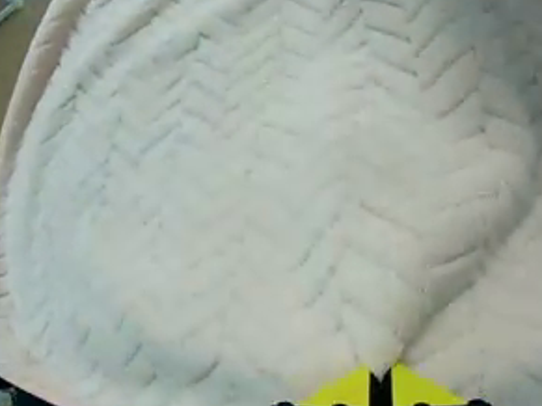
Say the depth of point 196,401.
Close to 6.6 in.
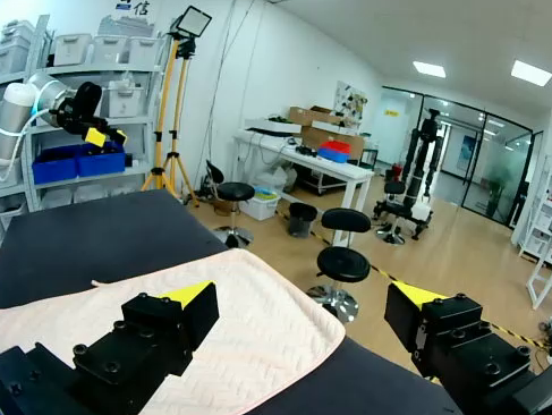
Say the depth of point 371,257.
Close to 76.4 in.
